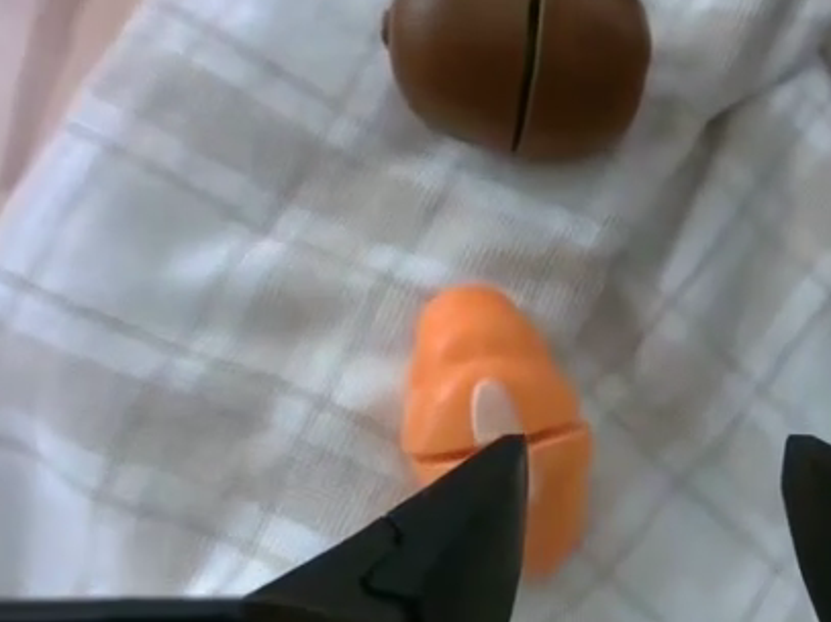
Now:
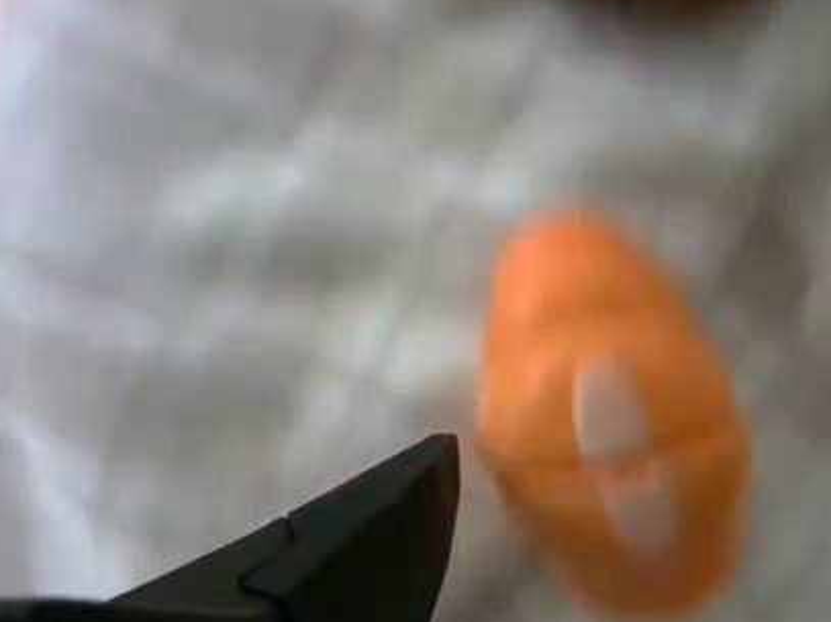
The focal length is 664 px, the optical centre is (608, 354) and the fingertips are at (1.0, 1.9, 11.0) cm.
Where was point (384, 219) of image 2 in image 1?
[338, 285]
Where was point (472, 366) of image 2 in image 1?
[399, 389]
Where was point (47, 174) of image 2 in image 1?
[83, 242]
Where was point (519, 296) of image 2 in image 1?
[437, 341]
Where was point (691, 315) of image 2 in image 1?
[555, 357]
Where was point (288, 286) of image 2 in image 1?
[264, 331]
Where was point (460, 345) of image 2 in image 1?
[389, 375]
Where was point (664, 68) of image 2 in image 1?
[541, 191]
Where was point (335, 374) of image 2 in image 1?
[296, 395]
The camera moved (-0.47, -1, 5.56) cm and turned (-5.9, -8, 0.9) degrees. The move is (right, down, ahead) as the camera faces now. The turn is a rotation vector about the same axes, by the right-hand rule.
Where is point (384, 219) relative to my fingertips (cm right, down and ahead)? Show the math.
In image 1: (338, 285)
Lens distortion: small
With the camera's turn undone = (338, 285) rotated by (5.9, 8, -0.9) degrees = (436, 223)
Shift in x = 436 − 384 = 52 px
Pixels from centre = 436 − 608 = -172 px
Depth = (focal length × move right − pixels from centre × move ahead) / shift = (664 × (-0.47) − (-172) × 5.56) / 52 = (-312.08 − (-956.32)) / 52 = 644.24 / 52 = 12.4 cm
Right of the camera = (x − centre x) × depth / focal length = (384 − 608) × 12.4 / 664 = -4.2 cm
Down from the camera = (y − centre y) × depth / focal length = (219 − 354) × 12.4 / 664 = -2.5 cm
From the fingertips = (right, down, depth) − fingertips = (-4.2, -2.5, 12.4) − (1.0, 1.9, 11.0) = (-5.2, -4.4, 1.4) cm
Between the fingers? no
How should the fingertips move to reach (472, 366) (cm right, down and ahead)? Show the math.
In image 1: (399, 389)
Lens distortion: small
With the camera's turn undone = (399, 389) rotated by (5.9, 8, -0.9) degrees = (497, 323)
Shift in y = 323 − 366 = -43 px
Pixels from centre = 323 − 354 = -31 px
Depth = (focal length × move down − pixels from centre × move ahead) / shift = (664 × (-1) − (-31) × 5.56) / (-43) = (-664 − (-172.36)) / (-43) = -491.64 / (-43) = 11.4 cm
Right of the camera = (x − centre x) × depth / focal length = (472 − 608) × 11.4 / 664 = -2.3 cm
Down from the camera = (y − centre y) × depth / focal length = (366 − 354) × 11.4 / 664 = 0.2 cm
From the fingertips = (right, down, depth) − fingertips = (-2.3, 0.2, 11.4) − (1.0, 1.9, 11.0) = (-3.3, -1.7, 0.4) cm
Between the fingers? maybe
